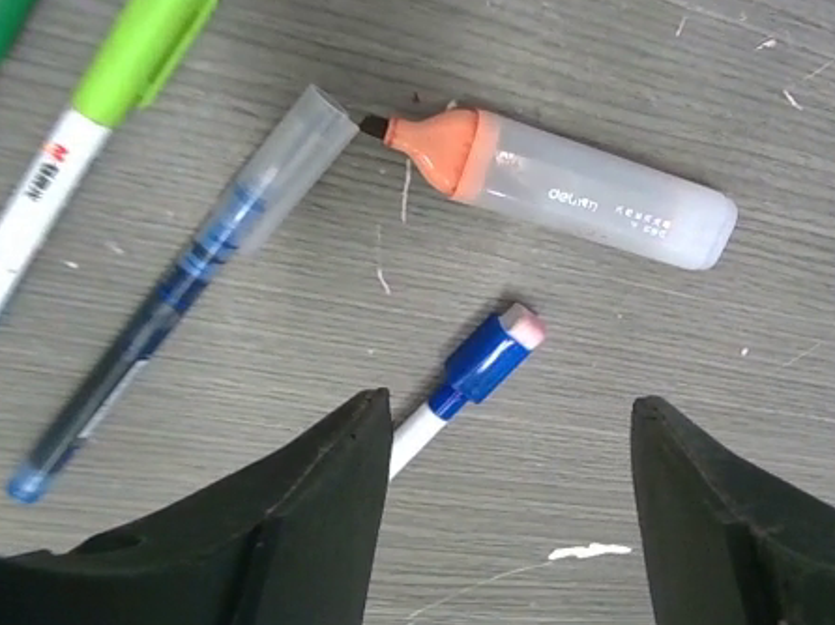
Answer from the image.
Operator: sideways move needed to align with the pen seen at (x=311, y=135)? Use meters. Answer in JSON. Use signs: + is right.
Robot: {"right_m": -0.047}
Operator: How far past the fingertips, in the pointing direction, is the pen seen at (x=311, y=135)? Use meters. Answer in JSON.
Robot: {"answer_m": 0.062}
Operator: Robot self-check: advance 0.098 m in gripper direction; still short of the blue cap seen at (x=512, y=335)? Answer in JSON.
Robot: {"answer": false}
